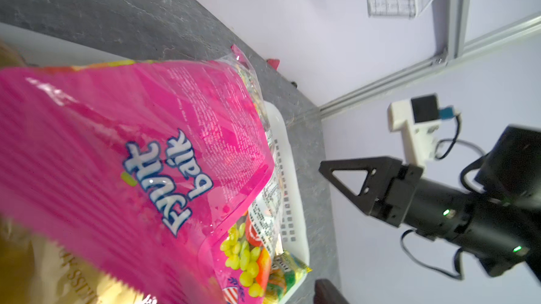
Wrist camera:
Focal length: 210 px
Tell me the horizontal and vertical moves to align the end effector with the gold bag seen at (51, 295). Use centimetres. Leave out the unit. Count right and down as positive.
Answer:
[-10.9, 1.8]
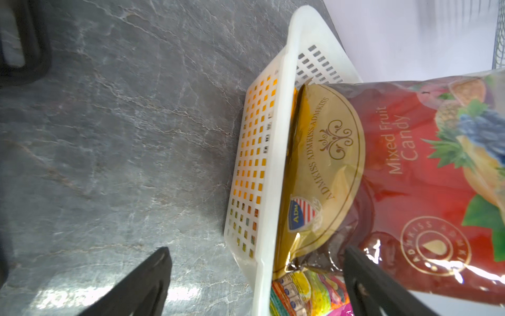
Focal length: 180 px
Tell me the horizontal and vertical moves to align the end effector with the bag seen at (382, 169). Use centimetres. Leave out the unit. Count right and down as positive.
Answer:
[9.2, -2.2]
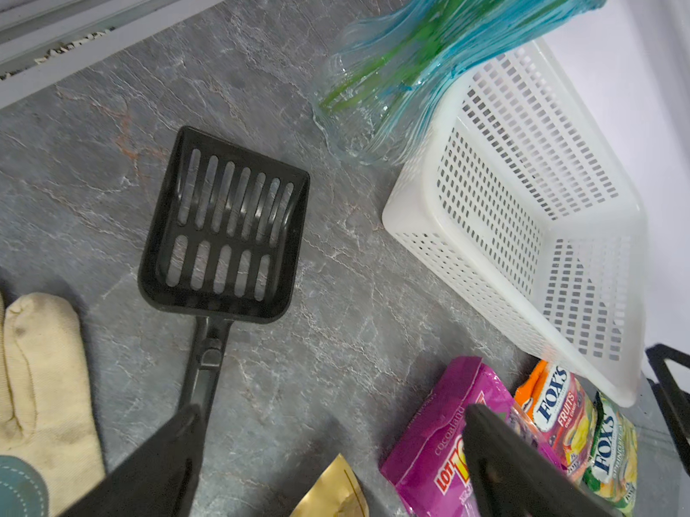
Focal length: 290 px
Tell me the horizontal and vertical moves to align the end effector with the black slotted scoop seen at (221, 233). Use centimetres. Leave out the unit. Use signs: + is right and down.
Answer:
[-8.3, -0.1]
